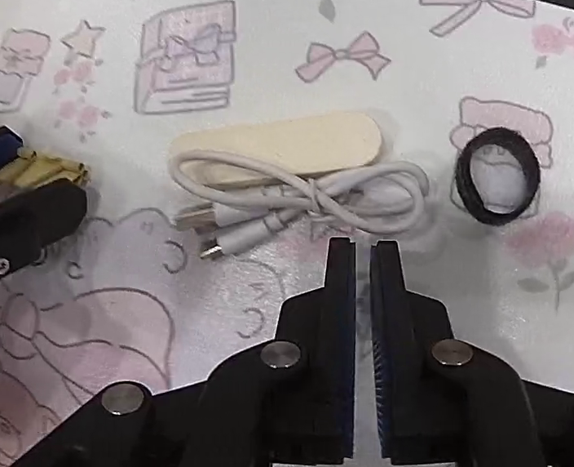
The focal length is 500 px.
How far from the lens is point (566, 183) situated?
0.436 feet

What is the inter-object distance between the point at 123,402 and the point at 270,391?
0.079 feet

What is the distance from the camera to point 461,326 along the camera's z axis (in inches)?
5.28

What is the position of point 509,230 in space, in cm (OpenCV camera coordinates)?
(6.4, 0.1, 13.5)

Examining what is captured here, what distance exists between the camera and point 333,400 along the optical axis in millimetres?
81

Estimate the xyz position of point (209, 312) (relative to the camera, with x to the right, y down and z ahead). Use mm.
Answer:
(-23, 24, 149)

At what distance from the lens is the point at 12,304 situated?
0.537 ft

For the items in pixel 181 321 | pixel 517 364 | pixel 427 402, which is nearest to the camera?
pixel 427 402

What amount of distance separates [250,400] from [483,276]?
0.085 meters

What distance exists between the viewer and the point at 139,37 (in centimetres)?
16.9

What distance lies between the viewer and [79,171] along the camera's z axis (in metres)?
0.159

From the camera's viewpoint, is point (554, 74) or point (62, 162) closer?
point (554, 74)

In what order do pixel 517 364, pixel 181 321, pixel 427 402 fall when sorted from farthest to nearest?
pixel 181 321 > pixel 517 364 > pixel 427 402

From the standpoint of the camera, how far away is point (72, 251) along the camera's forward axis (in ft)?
0.530

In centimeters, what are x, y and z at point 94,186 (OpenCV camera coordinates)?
(-6.6, -1.3, 16.3)

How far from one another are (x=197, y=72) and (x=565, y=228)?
0.128 m

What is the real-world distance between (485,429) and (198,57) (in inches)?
5.67

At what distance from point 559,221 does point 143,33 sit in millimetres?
156

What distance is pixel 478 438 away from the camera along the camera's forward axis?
6.5 cm

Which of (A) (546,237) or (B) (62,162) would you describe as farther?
(B) (62,162)

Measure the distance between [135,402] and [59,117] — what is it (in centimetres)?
13.1

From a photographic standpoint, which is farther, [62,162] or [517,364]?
[62,162]

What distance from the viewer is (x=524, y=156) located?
0.131 metres
